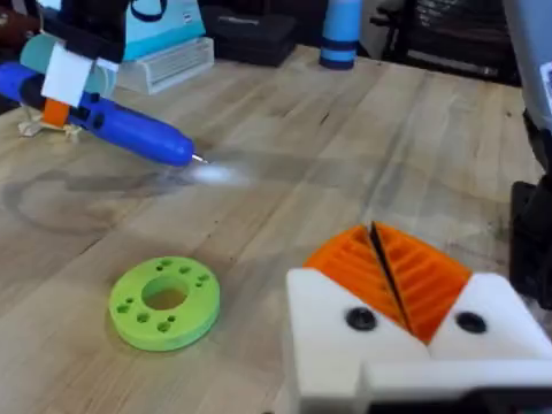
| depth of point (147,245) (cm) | 41.3 |
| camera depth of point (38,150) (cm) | 54.4 |
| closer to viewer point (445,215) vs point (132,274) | point (132,274) |
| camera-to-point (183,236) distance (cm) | 42.7 |
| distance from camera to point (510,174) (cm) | 56.4 |
